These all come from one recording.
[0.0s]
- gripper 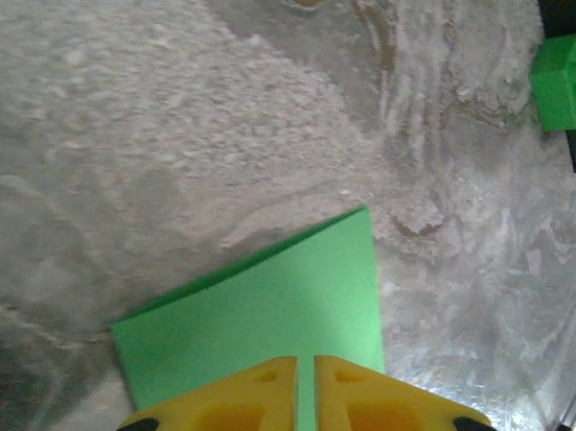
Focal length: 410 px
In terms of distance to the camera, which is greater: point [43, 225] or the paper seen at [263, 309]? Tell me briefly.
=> The paper seen at [263, 309], it's more distant.
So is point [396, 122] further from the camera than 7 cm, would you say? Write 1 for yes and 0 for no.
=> 1
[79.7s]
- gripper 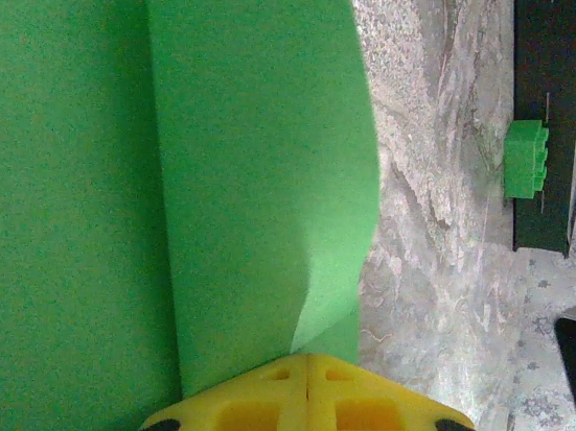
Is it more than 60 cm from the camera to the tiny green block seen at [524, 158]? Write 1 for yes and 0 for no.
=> 0
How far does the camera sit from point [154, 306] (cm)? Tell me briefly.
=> I'd estimate 6.8 cm.
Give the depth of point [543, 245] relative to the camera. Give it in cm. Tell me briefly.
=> 34.6 cm from the camera.
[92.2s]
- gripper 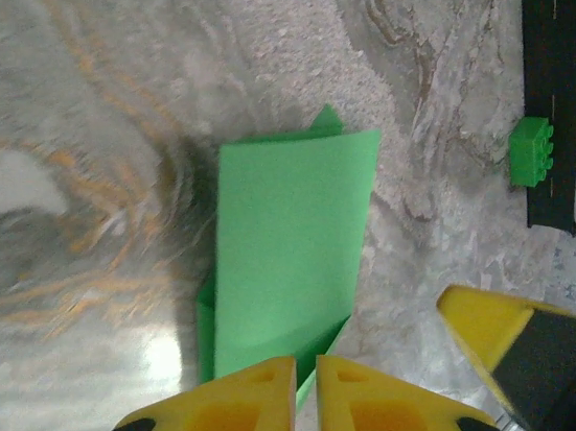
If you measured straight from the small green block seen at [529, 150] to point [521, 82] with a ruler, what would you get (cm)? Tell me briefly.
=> My estimate is 5.4 cm.
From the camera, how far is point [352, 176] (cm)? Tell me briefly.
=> Maybe 18.6 cm.
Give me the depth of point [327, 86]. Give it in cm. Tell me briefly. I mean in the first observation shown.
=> It's about 13.3 cm away.
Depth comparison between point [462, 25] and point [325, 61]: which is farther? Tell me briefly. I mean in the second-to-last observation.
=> That's point [462, 25].
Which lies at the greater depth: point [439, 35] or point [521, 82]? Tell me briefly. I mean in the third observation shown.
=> Point [521, 82] is the farther one.
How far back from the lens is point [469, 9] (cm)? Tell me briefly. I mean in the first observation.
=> It's 18.8 cm away.
